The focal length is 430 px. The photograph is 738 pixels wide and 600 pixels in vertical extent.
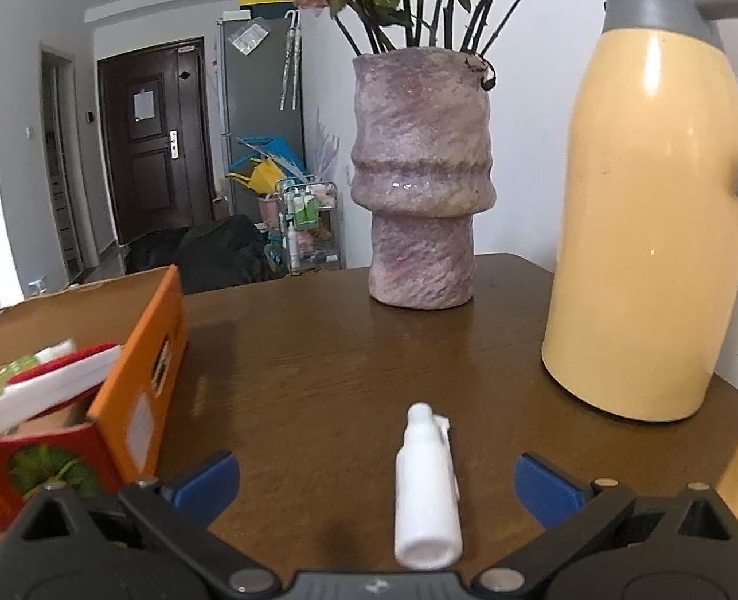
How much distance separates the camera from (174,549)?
0.06 meters

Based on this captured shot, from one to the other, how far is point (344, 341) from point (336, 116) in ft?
5.64

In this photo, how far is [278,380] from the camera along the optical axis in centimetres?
30.7

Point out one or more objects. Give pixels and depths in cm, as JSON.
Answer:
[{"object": "box", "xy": [142, 400], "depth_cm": 21.3}, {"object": "cream thermos jug", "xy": [658, 216], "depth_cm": 19.8}, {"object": "small white bottle", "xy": [427, 506], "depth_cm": 16.4}]

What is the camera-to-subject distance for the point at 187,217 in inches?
169.09

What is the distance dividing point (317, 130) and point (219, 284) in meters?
1.27

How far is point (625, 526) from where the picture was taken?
0.07 meters

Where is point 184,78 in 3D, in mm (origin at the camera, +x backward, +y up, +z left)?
(-3747, 2381, 1913)

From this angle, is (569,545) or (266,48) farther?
(266,48)

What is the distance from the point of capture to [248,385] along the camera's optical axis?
0.30 metres

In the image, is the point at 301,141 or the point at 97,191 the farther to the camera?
the point at 97,191

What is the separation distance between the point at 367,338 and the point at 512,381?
0.422 feet

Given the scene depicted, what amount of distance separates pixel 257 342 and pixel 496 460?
0.23 metres

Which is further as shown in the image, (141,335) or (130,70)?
(130,70)

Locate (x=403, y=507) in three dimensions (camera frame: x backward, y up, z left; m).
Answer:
(-0.168, -0.089, -0.015)

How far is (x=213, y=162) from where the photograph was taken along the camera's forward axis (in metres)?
4.19

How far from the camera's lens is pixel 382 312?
1.342 ft

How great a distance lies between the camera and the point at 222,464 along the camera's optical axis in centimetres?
11.1
